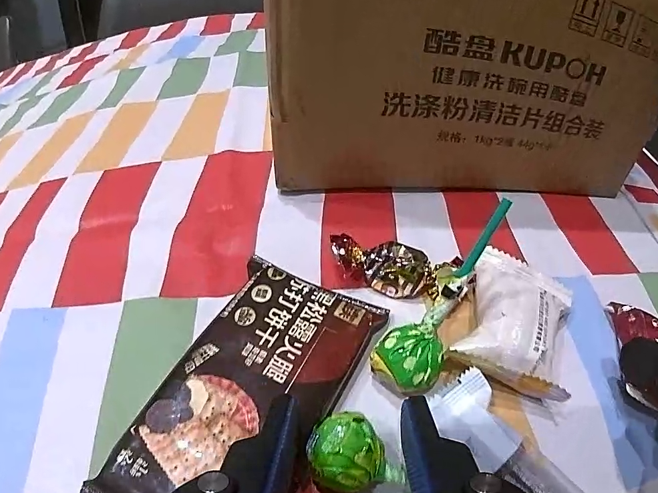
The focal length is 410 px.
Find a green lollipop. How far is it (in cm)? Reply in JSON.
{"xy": [347, 459], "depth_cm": 11.4}
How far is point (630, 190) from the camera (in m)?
0.255
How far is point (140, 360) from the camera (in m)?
0.152
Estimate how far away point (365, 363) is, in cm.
15.8
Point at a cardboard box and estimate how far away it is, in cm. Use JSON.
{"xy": [437, 49], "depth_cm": 15.4}
